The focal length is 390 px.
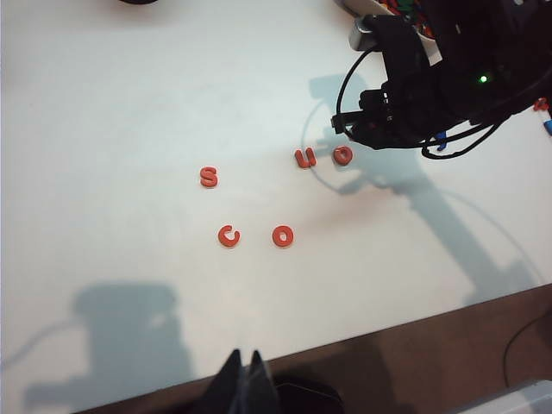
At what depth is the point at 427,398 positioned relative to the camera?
115.9 centimetres

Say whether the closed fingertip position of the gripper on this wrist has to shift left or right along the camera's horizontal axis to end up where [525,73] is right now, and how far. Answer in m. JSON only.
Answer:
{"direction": "right", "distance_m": 0.166}

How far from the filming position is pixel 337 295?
449mm

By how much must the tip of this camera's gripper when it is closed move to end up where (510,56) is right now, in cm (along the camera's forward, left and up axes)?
(16.9, -16.1, 14.0)

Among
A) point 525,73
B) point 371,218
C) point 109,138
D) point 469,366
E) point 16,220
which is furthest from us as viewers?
point 469,366

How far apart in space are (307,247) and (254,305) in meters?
0.090

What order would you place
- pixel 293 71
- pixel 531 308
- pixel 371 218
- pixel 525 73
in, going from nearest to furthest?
pixel 525 73 < pixel 371 218 < pixel 293 71 < pixel 531 308

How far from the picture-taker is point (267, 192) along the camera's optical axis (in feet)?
1.542

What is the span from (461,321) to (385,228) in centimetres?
94.8

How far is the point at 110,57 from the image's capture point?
48.0 centimetres

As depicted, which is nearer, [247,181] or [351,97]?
[247,181]

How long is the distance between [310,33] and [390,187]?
248 mm

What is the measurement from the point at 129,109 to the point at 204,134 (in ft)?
0.298

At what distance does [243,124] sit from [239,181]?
7.7 cm

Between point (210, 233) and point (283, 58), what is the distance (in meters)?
0.263

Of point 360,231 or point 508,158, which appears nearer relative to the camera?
point 360,231

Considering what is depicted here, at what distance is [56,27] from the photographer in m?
0.477

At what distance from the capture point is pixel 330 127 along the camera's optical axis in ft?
1.693

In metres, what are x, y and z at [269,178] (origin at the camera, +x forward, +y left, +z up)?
(0.476, 0.017, 0.036)

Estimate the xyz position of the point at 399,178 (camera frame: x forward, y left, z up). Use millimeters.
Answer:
(514, -153, 38)

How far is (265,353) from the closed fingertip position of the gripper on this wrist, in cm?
33.9

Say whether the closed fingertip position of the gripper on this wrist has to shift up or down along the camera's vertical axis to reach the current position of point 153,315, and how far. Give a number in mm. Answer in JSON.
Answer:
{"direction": "down", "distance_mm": 72}

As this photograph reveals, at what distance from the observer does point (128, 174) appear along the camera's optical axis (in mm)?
442

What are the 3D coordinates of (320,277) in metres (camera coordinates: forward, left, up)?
(0.452, -0.043, -0.080)

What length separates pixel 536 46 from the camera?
250 mm

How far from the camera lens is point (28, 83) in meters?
0.449
